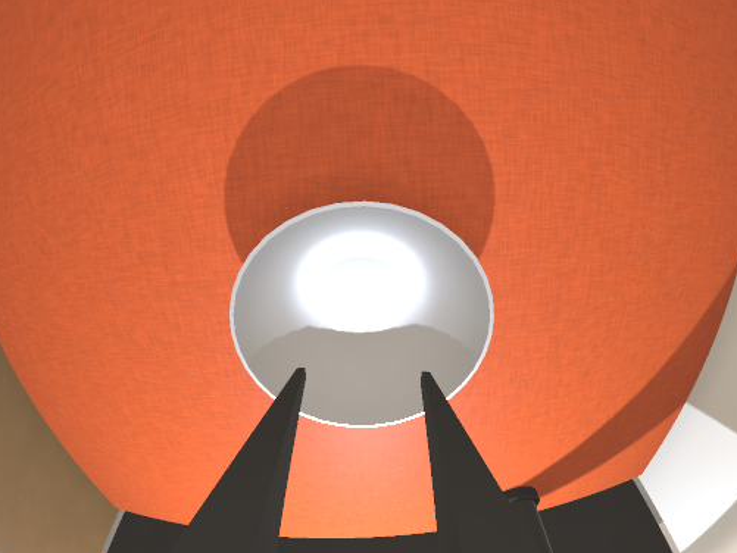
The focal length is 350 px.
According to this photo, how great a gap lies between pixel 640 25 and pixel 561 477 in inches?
23.24

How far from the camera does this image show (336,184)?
254 mm

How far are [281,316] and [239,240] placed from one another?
0.071 meters

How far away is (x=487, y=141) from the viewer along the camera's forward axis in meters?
0.242

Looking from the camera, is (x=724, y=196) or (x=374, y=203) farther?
(x=724, y=196)

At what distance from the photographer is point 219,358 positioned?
0.317 m

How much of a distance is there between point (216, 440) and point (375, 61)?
42.6 cm

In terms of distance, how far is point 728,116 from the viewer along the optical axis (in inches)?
8.45

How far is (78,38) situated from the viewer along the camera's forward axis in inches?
7.28

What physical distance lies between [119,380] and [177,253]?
20.1cm

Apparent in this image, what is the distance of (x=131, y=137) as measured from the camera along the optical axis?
0.752 ft

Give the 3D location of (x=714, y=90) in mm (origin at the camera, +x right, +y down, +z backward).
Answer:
(364, -196, -205)

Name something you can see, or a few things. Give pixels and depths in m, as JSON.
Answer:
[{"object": "bowl", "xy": [362, 312], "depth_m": 0.294}]

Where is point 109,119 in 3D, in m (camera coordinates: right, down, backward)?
(-0.217, -0.132, -0.221)

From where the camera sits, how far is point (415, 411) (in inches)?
10.78

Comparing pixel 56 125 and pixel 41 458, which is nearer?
pixel 56 125

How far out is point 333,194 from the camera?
0.257m

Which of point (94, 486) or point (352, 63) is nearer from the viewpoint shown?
point (352, 63)
